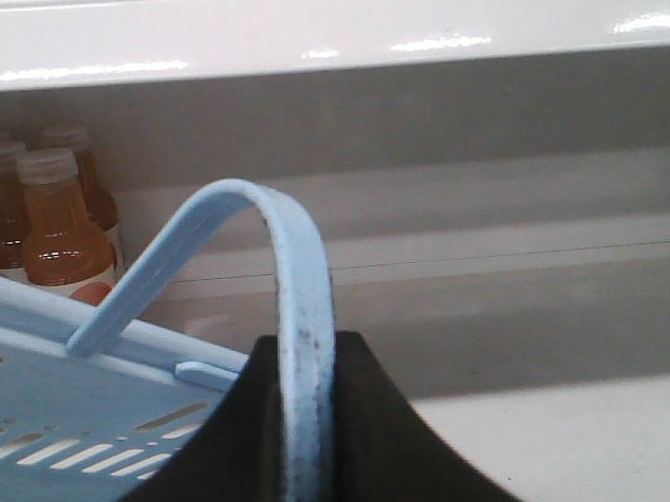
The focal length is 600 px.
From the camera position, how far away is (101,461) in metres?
0.25

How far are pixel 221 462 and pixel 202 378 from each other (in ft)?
0.48

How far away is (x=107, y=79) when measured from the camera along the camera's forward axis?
0.21 meters

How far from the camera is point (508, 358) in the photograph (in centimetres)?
51.2

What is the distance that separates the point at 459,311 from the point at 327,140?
8.09 inches

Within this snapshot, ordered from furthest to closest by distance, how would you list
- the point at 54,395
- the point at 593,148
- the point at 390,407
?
1. the point at 593,148
2. the point at 54,395
3. the point at 390,407

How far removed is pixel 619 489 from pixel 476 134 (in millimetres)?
333

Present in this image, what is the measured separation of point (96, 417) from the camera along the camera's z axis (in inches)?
8.75

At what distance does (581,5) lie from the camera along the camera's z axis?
0.23 meters

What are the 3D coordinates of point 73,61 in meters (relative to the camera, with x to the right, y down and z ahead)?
(-0.094, -0.068, 0.210)

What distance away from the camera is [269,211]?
111 mm

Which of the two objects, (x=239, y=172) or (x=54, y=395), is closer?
(x=54, y=395)

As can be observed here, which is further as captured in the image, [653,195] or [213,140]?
[653,195]

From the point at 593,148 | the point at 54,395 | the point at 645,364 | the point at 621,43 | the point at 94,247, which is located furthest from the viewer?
the point at 593,148

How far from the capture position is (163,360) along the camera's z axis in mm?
209

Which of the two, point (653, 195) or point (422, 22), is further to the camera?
point (653, 195)

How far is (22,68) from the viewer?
0.20 m

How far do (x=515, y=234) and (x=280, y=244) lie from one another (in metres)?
0.58

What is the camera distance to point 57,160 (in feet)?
1.38

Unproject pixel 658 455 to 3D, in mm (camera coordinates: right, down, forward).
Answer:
(211, 133, 412)

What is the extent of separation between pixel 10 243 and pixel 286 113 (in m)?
0.25

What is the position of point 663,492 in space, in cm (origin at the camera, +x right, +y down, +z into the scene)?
(19.9, 14.7, 38.3)

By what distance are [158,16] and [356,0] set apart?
71 mm
